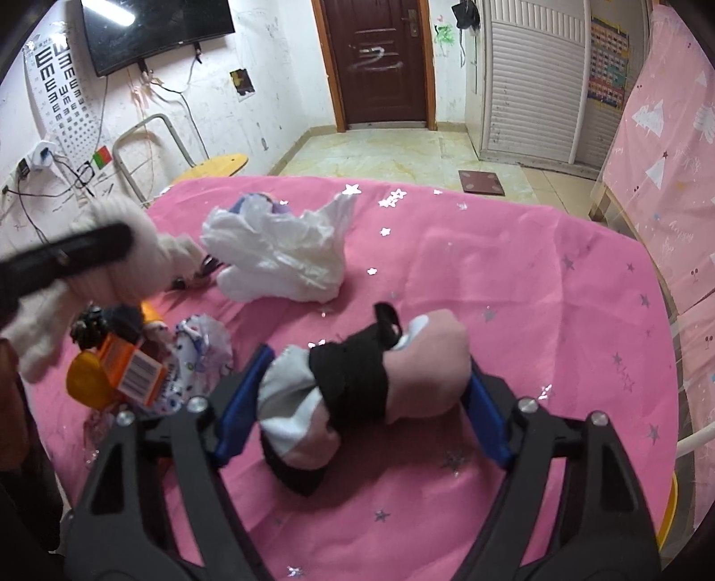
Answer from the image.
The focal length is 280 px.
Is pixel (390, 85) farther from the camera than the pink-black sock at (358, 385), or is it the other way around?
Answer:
pixel (390, 85)
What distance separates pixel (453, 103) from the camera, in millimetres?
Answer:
Close to 1902mm.
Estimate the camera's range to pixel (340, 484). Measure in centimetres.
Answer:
9cm or so.
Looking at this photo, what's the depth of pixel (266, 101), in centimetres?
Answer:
The camera is 159cm from pixel (266, 101).
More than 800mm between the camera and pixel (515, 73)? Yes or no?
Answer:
yes
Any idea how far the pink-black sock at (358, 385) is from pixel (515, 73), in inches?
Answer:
Somewhere around 76in.
